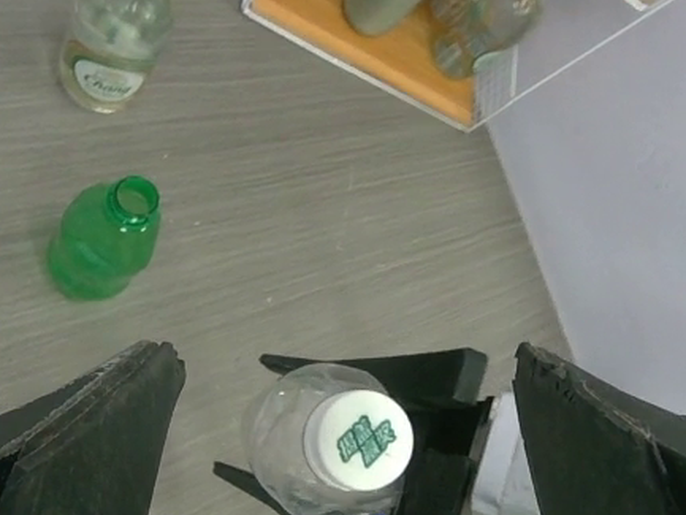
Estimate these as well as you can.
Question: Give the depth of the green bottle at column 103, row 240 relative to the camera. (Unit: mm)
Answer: 377

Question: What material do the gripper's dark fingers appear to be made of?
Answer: They appear to be made of black plastic or rubber.

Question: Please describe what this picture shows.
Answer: The picture shows a view from above of several bottles on a grey, wood-grained surface, with black gripper parts in the foreground and a clear-sided container with an orange base holding more items near the top.

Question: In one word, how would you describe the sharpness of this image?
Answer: Soft

